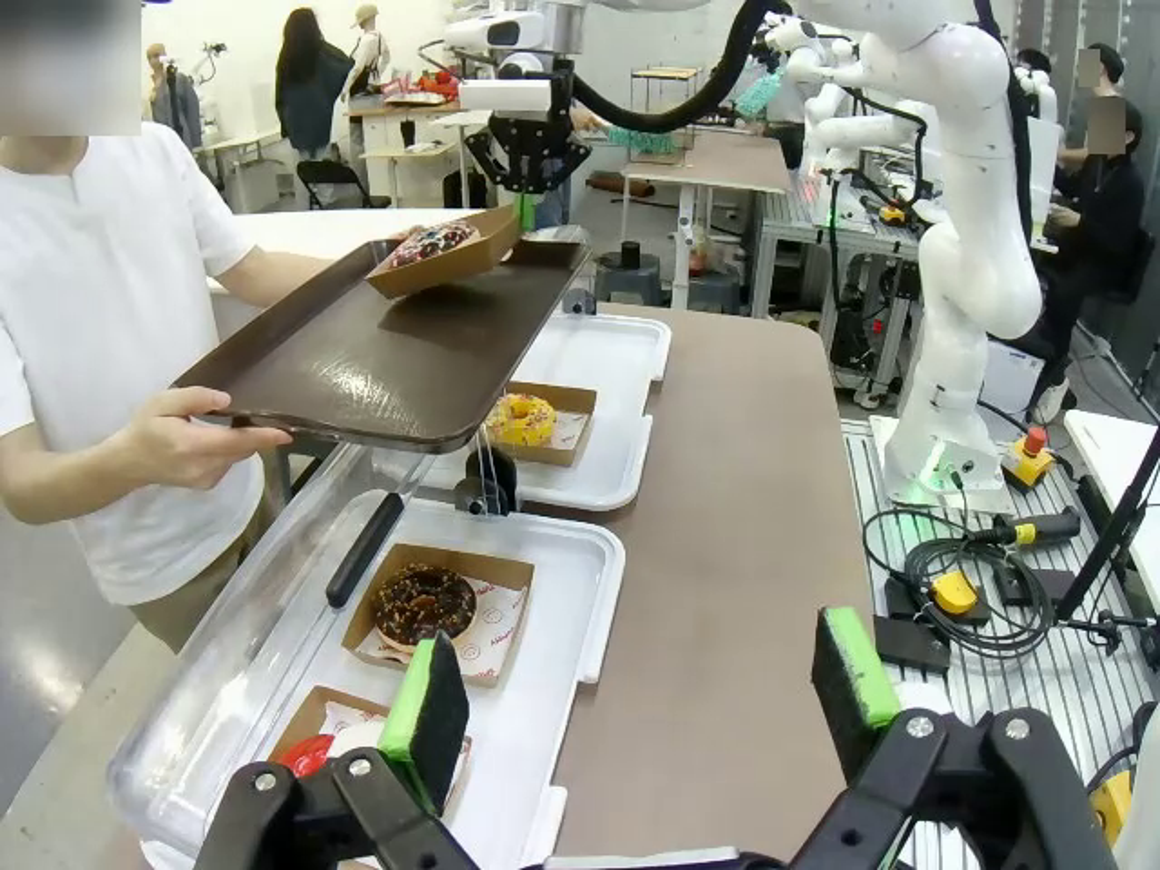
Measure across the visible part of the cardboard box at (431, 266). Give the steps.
True span ≈ 15.4 cm
Opposite edges: (381, 292), (518, 223)
Span in pixels = √((518 - 381)² + (292 - 223)²) = 153 px
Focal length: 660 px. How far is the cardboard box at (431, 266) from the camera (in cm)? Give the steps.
Distance from the camera = focal length × true span / span in pixels = 660 × 15.4 / 153 = 66.4 cm
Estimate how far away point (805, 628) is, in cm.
57.7
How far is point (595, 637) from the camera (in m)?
0.54
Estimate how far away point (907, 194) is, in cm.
230.9
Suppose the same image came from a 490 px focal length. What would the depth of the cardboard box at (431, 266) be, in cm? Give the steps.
Distance from the camera = focal length × true span / span in pixels = 490 × 15.4 / 153 = 49.3 cm
